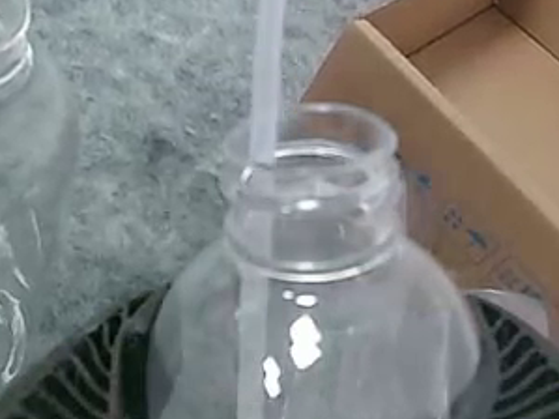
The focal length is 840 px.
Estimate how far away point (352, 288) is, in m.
0.103
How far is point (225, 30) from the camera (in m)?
0.280
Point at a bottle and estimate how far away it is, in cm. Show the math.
Position in the image: (313, 346)
Endpoints: (152, 346), (477, 346)
Apparent span = 477 - 152 = 325 px
Actual span: about 4.3 cm
Depth = focal length * actual span / apparent span = 840 * 4.3 / 325 = 11.1 cm
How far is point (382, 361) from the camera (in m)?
0.102
